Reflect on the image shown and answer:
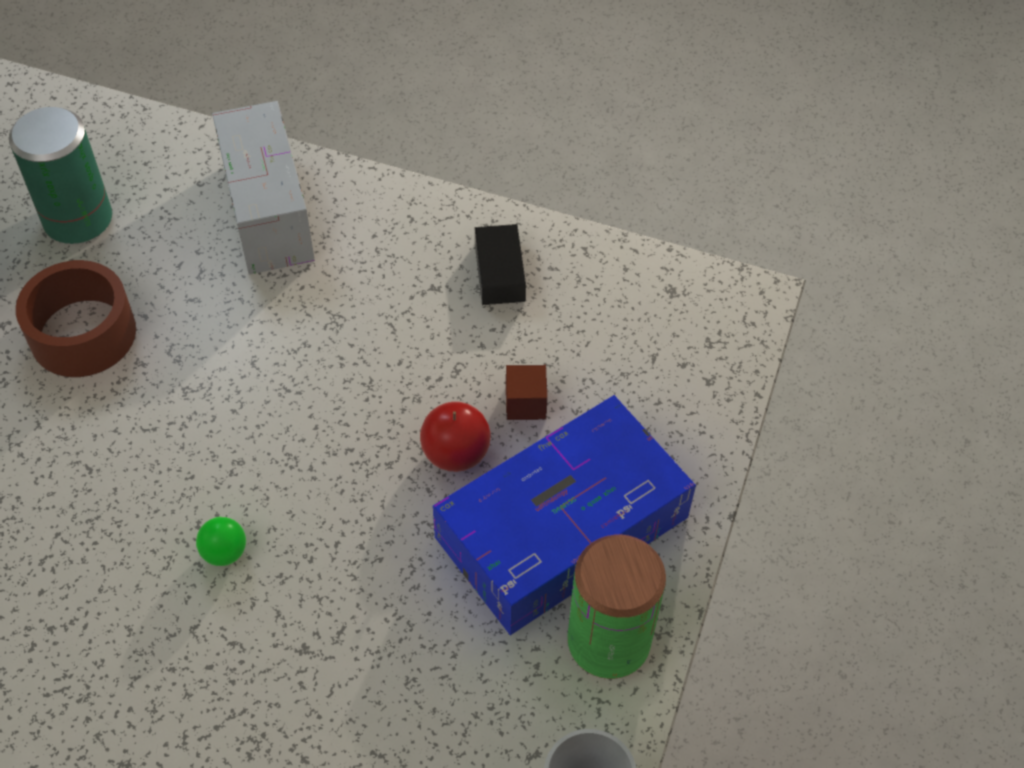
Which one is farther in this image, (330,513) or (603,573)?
(330,513)

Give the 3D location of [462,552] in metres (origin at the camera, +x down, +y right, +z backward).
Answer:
(0.133, -0.039, -1.114)

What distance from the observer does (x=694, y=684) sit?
1.891 meters

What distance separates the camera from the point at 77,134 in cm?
124.8

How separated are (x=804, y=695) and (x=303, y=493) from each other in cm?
95.5

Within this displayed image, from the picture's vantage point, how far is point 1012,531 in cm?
202.8

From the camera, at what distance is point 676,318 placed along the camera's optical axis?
4.252 feet

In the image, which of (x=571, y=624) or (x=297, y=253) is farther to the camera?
(x=297, y=253)

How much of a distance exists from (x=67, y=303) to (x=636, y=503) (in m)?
0.560

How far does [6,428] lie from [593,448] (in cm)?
50.9

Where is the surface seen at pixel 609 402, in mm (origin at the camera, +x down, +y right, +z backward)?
(15, 81, -1176)

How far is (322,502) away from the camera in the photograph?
1.183 meters

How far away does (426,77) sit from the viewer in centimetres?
252.4

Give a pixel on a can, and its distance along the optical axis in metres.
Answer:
[615,605], 1.002 metres

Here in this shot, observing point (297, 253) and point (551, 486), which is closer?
point (551, 486)

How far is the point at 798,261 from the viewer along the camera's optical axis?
2.300 m

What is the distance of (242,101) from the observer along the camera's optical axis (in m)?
2.484

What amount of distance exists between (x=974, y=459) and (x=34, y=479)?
141.6 centimetres
